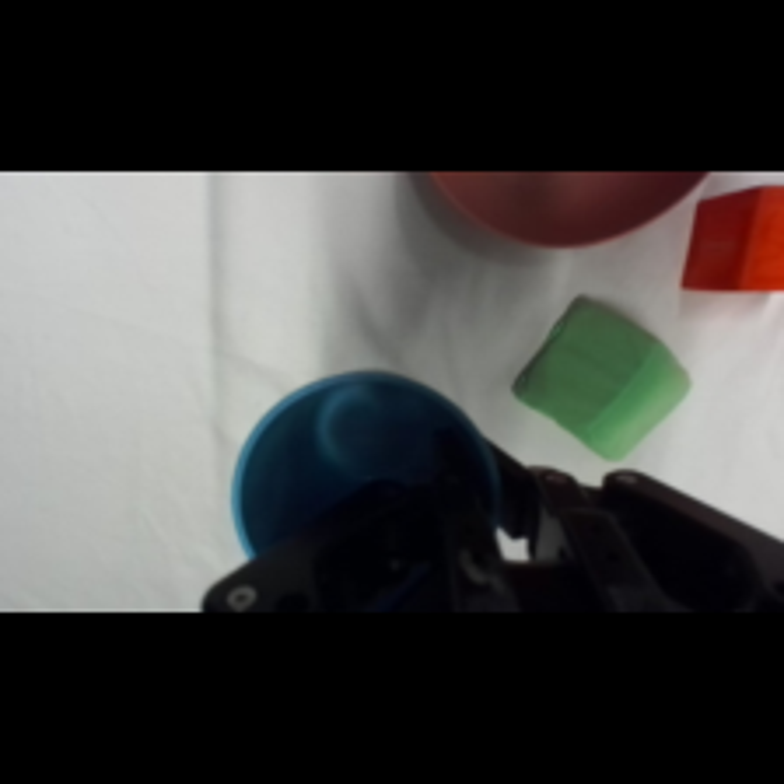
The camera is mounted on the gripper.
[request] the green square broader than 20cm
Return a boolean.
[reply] false
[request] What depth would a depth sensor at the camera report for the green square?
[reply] 27.6cm
